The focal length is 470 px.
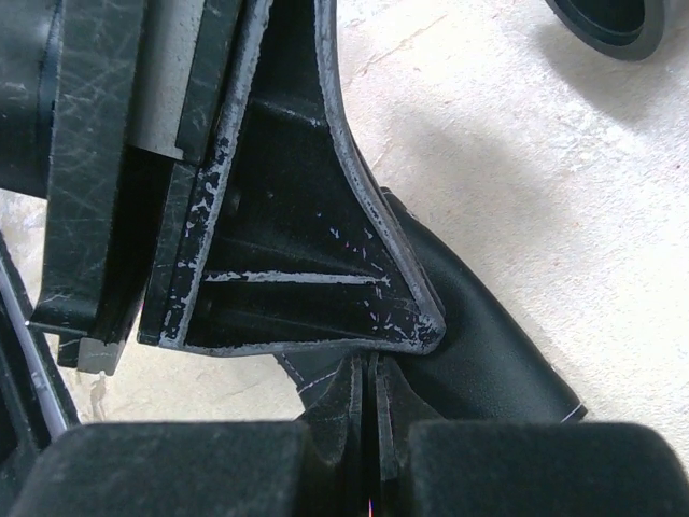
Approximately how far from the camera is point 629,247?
147mm

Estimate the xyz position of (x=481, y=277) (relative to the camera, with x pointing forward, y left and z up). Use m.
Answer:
(0.168, -0.050, -0.007)

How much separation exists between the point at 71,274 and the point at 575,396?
14.0 centimetres

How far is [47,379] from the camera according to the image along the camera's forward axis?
0.916 ft

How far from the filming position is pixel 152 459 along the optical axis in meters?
0.03

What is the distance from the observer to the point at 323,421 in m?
0.09

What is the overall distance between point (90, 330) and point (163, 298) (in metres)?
0.02

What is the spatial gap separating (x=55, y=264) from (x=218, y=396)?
14.4 centimetres

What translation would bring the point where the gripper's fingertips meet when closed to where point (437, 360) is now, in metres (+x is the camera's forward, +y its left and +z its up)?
(0.006, -0.022, -0.006)

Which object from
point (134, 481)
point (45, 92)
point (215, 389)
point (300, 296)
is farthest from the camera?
point (215, 389)

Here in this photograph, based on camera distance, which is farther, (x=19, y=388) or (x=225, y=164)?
(x=19, y=388)

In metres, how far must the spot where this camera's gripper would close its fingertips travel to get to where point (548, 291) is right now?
0.07

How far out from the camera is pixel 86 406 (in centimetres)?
25.8

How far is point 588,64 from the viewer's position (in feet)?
0.53

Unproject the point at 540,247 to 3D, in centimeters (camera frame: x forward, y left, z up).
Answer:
(16.0, -6.9, 0.4)

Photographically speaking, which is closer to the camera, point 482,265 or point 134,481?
point 134,481

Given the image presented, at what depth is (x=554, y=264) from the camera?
0.515 ft

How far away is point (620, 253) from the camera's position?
0.15 m

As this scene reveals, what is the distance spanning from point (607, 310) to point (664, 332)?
1.7 cm

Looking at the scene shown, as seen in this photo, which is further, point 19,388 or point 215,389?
point 19,388

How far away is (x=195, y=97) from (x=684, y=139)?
0.15 meters

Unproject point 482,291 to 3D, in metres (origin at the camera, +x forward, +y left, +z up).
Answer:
(0.155, -0.047, -0.011)

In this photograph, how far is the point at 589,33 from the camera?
0.16 metres

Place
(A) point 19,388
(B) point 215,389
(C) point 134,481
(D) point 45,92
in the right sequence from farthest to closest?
(A) point 19,388 → (B) point 215,389 → (D) point 45,92 → (C) point 134,481

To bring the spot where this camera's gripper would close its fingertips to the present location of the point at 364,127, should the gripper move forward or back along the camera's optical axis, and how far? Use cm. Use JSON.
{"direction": "forward", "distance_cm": 5.5}

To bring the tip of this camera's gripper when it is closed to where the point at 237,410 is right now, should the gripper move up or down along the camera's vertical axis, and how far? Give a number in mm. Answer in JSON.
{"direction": "down", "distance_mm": 40}

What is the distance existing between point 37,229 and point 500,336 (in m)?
0.29
